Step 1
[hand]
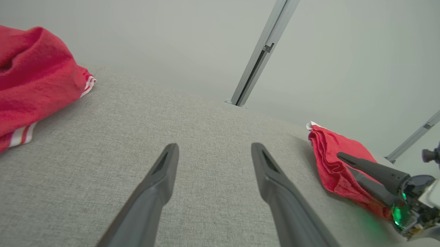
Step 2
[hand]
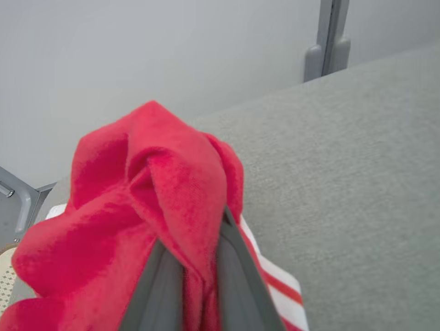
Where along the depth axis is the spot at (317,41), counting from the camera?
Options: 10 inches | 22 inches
22 inches
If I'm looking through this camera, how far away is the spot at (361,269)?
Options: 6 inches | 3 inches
6 inches
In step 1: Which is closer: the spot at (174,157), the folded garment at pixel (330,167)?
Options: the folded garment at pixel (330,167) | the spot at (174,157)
the spot at (174,157)
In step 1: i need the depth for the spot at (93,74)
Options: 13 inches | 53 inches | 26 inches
13 inches
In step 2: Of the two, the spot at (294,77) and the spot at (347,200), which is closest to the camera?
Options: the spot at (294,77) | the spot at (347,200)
the spot at (347,200)
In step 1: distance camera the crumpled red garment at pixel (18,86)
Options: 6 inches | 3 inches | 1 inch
6 inches
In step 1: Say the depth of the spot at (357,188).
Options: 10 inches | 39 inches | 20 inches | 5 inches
10 inches
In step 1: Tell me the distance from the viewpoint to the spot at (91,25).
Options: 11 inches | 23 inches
23 inches
